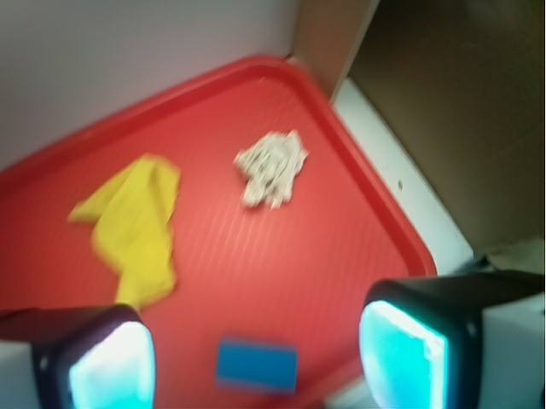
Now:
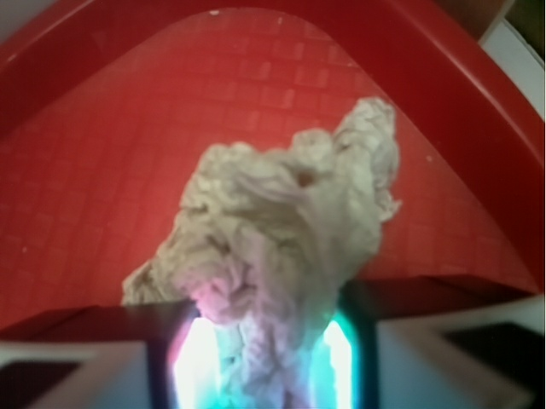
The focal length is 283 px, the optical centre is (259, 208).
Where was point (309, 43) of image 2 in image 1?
[288, 95]
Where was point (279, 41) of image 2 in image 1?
[280, 94]
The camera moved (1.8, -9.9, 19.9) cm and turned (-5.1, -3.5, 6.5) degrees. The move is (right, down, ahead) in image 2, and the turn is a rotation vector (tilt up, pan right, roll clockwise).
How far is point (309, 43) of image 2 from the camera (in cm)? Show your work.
Same point in image 1: (288, 95)
Lens distortion: small
With the camera's turn undone = (288, 95) rotated by (5.1, 3.5, -6.5) degrees = (292, 60)
Parallax in x = 292 - 309 = -17 px
Pixels from centre = 292 - 259 = 33 px
Depth = (focal length * move right - pixels from centre * move ahead) / parallax = (283 * 1.8 - 33 * 19.9) / (-17) = (509.4 - 656.7) / (-17) = -147.3 / (-17) = 8.7 cm
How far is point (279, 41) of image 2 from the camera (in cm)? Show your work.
Same point in image 1: (280, 94)
Lens distortion: small
With the camera's turn undone = (280, 94) rotated by (5.1, 3.5, -6.5) degrees = (284, 60)
Parallax in y = 60 - 41 = 19 px
Pixels from centre = 60 - 208 = -148 px
Depth = (focal length * move down - pixels from centre * move ahead) / parallax = (283 * (-9.9) - (-148) * 19.9) / 19 = (-2801.7 - (-2945.2)) / 19 = 143.5 / 19 = 7.6 cm
